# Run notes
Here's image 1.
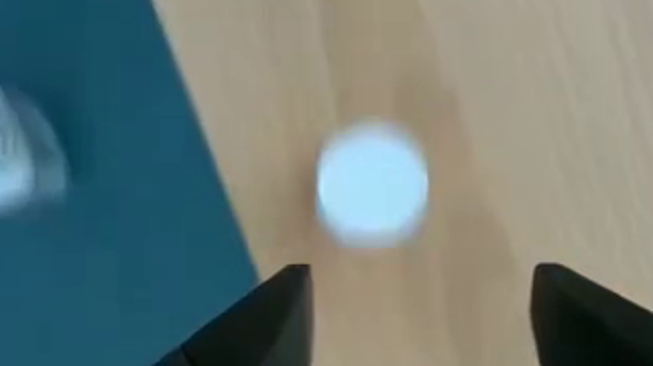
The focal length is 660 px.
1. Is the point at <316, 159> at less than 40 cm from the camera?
yes
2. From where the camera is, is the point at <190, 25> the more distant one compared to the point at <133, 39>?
no
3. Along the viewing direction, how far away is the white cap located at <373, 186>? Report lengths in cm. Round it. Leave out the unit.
21
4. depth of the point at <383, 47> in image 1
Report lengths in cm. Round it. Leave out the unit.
21
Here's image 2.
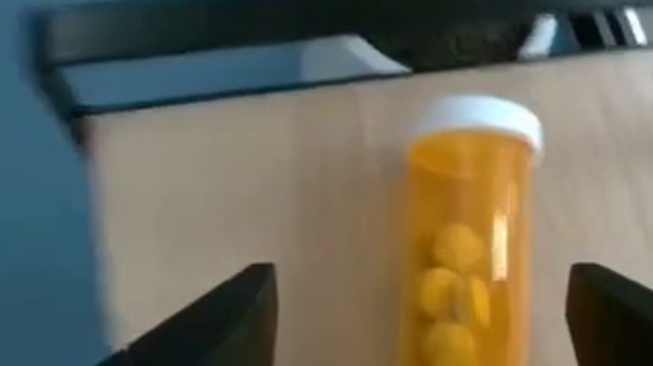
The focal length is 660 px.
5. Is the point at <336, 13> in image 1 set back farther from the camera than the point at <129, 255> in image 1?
no
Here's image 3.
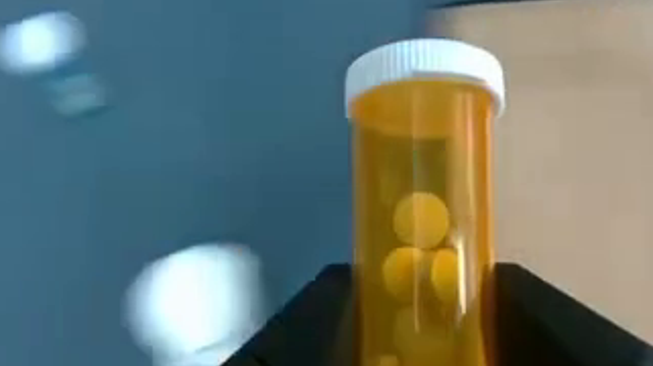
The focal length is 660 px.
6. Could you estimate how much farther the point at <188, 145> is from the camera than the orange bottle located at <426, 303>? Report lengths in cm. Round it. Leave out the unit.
27
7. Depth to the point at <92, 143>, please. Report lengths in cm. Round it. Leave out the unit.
37
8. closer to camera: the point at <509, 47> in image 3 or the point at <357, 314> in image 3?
point at <357, 314> in image 3
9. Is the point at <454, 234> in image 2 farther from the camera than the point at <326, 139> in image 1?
no
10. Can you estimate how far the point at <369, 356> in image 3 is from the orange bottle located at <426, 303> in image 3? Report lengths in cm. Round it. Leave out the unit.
1
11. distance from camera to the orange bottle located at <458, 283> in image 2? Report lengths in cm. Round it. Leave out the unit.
12
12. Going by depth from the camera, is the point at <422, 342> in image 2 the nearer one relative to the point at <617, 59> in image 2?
yes
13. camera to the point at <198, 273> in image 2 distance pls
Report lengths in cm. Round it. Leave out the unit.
13
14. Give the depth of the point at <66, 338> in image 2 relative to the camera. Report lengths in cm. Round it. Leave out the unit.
26
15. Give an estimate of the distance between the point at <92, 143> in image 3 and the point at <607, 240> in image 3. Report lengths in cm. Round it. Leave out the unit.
27
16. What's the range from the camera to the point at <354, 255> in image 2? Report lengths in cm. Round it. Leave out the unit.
13
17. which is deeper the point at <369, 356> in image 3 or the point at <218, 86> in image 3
point at <218, 86> in image 3
